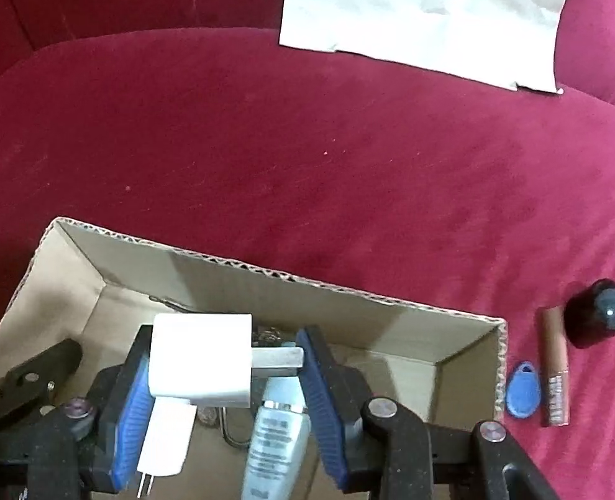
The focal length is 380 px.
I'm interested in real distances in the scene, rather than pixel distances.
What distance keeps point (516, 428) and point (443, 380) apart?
0.064 meters

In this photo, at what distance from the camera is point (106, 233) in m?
0.155

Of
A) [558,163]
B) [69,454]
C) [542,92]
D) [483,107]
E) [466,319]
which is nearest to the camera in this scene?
[69,454]

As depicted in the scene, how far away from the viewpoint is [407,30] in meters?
0.325

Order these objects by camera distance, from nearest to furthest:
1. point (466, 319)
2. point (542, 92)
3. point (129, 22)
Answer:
point (466, 319) < point (542, 92) < point (129, 22)

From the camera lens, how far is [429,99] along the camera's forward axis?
0.304 metres

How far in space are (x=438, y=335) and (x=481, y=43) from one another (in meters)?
0.318

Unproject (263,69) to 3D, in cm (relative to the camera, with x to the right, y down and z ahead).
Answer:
(-3.4, -16.0, 31.5)

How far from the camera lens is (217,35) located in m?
0.351

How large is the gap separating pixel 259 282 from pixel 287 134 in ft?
0.508

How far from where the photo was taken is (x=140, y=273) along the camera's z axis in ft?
0.598

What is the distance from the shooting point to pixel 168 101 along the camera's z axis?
293mm

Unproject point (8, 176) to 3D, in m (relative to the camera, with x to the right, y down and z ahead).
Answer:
(-0.251, -0.062, 0.248)

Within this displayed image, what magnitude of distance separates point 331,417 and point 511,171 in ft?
0.868

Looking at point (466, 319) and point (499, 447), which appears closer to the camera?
point (499, 447)

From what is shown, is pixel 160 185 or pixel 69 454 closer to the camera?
pixel 69 454

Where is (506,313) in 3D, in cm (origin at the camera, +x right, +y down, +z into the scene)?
(12.7, 3.9, 21.7)

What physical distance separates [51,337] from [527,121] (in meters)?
0.402

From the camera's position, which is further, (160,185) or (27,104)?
(27,104)

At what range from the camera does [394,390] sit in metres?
0.190

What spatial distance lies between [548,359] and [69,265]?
28.0cm

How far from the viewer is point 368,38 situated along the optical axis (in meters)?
0.329

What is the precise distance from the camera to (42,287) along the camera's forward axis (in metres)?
0.151
